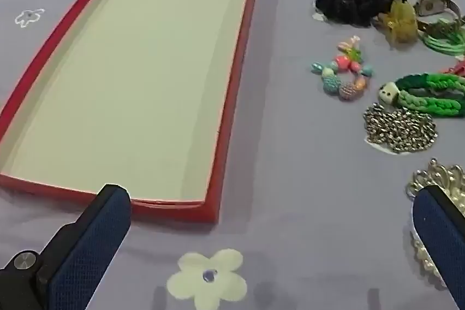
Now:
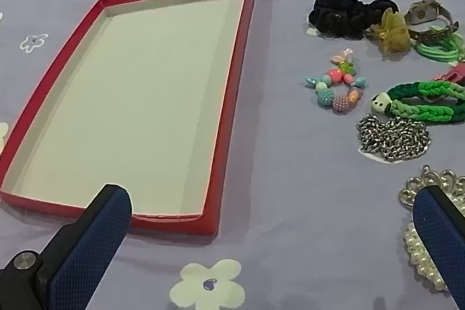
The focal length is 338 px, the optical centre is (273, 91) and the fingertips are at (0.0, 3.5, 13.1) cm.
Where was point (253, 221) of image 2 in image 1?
[256, 210]
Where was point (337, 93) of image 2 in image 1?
[343, 80]
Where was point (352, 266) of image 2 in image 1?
[357, 259]
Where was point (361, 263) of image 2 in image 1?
[366, 257]
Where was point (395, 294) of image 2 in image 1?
[402, 290]
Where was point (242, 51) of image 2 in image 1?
[246, 33]
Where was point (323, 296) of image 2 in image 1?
[325, 291]
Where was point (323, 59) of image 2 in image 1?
[330, 45]
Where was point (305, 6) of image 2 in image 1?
out of view
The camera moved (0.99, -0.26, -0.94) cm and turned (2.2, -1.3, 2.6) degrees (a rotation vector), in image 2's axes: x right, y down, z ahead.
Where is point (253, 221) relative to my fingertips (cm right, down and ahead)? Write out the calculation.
In image 1: (256, 210)
Lens distortion: small
Corrected for the turn = (256, 210) rotated by (-2.2, 1.3, -2.6) degrees = (269, 225)
Disparity in x = 269 - 253 = 16 px
Pixels from centre = 269 - 273 = -4 px
Depth = (focal length · move right - pixels from centre · move ahead) / disparity = (338 · 0.99 - (-4) · (-0.94)) / 16 = (334.62 - 3.76) / 16 = 330.86 / 16 = 20.7 cm
Right of the camera ≈ -1.3 cm
Down from the camera ≈ 8.4 cm
Offset = (right, down, depth) - fingertips = (-1.3, 8.4, 20.7) - (0.0, 3.5, 13.1) = (-1.3, 4.9, 7.6) cm
Would closing now pinch that exact spot? no
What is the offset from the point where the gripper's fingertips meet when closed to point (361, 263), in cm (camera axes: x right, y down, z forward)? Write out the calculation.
In image 1: (366, 257)
Lens distortion: too large to triangulate
Depth by eye ≈ 17.2 cm
Right of the camera ≈ 5.1 cm
Down from the camera ≈ 9.9 cm
Offset = (right, down, depth) - fingertips = (5.1, 9.9, 17.2) - (0.0, 3.5, 13.1) = (5.1, 6.4, 4.1) cm
Would closing now pinch that exact spot? no
